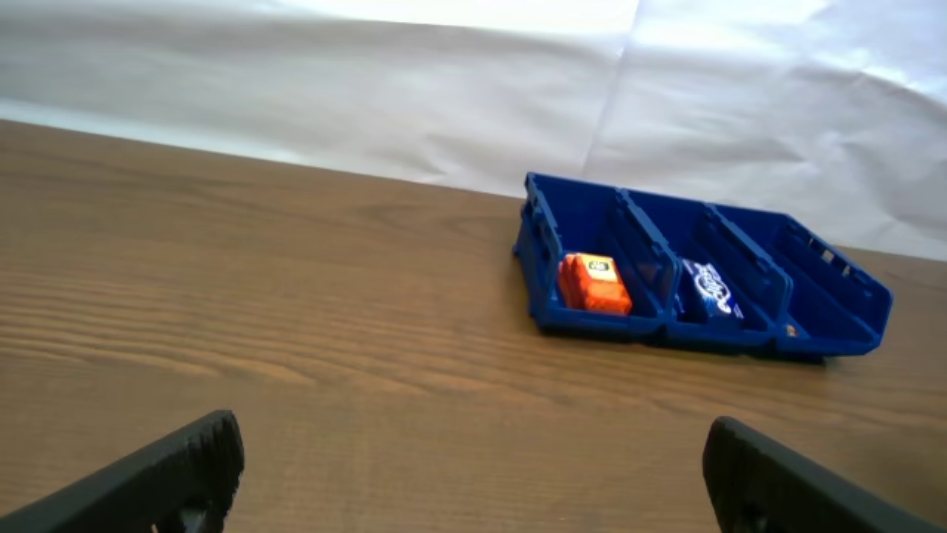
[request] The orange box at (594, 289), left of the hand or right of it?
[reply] From what I can see, right.
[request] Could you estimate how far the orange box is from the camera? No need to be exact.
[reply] It's 39 cm away.
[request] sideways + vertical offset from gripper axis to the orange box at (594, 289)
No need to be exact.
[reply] Shift 9 cm to the right and 11 cm down.
